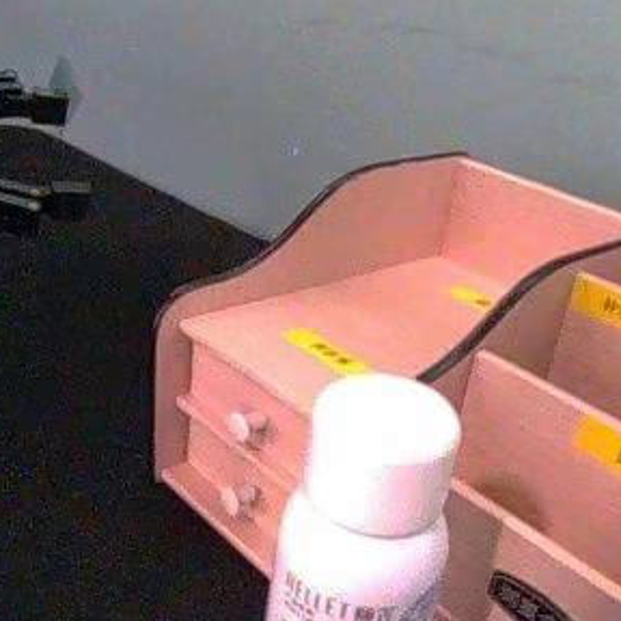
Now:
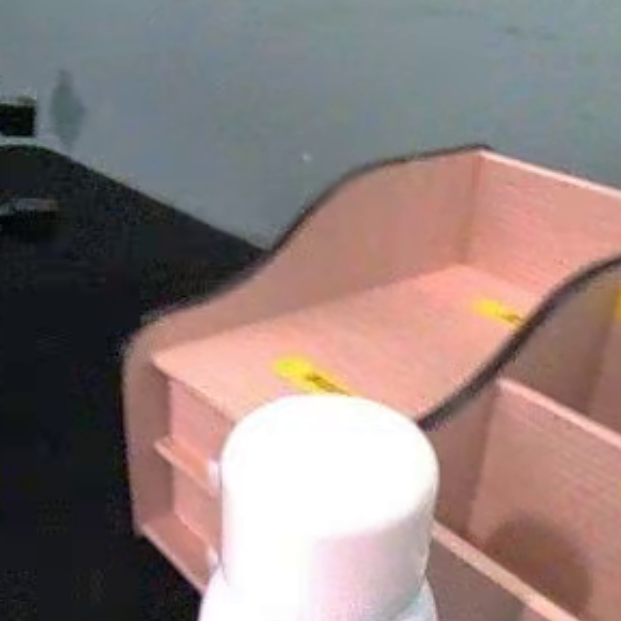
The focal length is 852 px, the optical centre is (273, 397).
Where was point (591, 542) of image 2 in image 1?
[547, 482]
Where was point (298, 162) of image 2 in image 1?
[286, 156]
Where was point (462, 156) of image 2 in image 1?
[444, 161]
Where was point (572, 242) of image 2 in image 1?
[535, 240]
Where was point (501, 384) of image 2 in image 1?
[479, 356]
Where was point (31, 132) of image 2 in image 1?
[62, 121]
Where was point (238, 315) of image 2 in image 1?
[252, 291]
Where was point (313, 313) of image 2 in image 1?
[314, 292]
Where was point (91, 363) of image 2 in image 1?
[100, 332]
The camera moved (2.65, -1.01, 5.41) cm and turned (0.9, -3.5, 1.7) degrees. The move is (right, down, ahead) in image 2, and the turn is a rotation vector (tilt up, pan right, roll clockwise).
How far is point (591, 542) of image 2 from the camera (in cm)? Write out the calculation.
Match in image 1: (547, 482)
Lens distortion: small
Corrected for the turn = (547, 482) rotated by (-0.9, 3.5, -1.7) degrees = (609, 488)
Parallax in y = 488 − 542 = -54 px
Pixels from centre = 488 − 397 = 91 px
Depth = (focal length × move down − pixels from centre × move ahead) / parallax = (852 × (-1.01) − 91 × 5.41) / (-54) = (-860.52 − 492.31) / (-54) = -1352.83 / (-54) = 25.1 cm
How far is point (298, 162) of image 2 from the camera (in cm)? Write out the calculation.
Match in image 1: (286, 156)
Lens distortion: small
Corrected for the turn = (286, 156) rotated by (-0.9, 3.5, -1.7) degrees = (331, 169)
Parallax in x = 331 − 298 = 33 px
Pixels from centre = 331 − 273 = 58 px
Depth = (focal length × move right − pixels from centre × move ahead) / parallax = (852 × 2.65 − 58 × 5.41) / 33 = (2257.8 − 313.78) / 33 = 1944.02 / 33 = 58.9 cm
